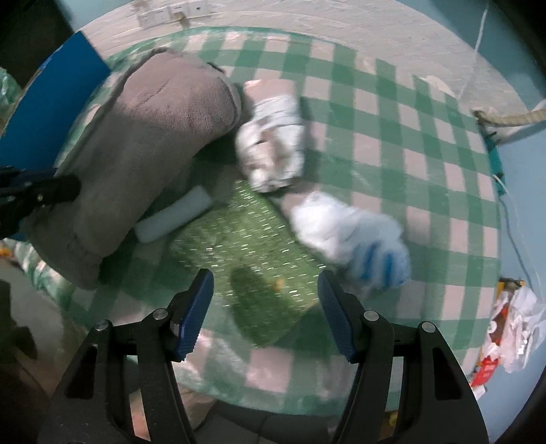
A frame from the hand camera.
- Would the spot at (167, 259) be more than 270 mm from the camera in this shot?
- no
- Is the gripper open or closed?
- Open
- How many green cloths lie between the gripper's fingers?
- One
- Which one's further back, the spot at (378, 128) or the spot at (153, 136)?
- the spot at (378, 128)
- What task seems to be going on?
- Sorting or folding cloths
